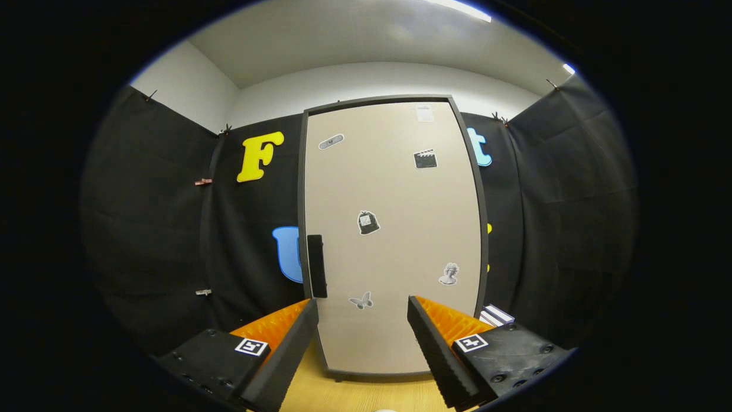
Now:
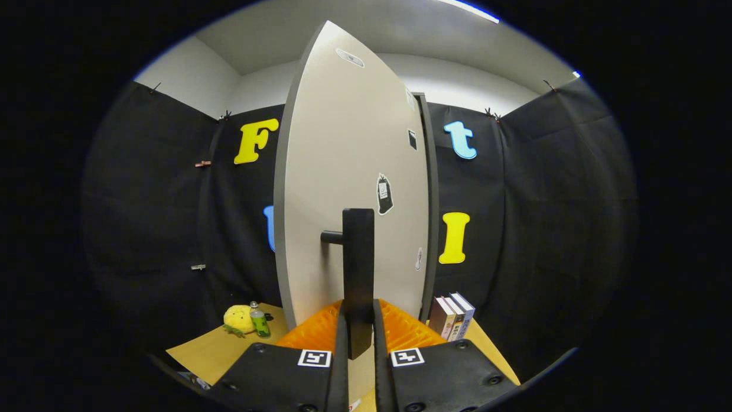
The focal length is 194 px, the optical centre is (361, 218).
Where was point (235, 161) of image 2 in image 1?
[238, 178]
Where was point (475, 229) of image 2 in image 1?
[497, 237]
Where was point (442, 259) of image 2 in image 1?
hidden
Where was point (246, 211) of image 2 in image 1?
[251, 233]
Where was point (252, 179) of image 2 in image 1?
[256, 199]
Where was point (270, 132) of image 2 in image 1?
[276, 147]
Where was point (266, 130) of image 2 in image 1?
[271, 145]
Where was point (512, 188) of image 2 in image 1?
[524, 192]
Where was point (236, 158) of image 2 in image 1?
[238, 175]
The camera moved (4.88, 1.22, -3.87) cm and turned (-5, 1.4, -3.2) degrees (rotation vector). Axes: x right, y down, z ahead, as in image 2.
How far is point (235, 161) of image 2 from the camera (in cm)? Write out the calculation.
Match in image 1: (238, 178)
Lens distortion: too large to triangulate
Depth ~ 85.0 cm
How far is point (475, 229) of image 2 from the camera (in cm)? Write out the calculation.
Match in image 1: (497, 237)
Lens distortion: too large to triangulate
Depth ~ 89.3 cm
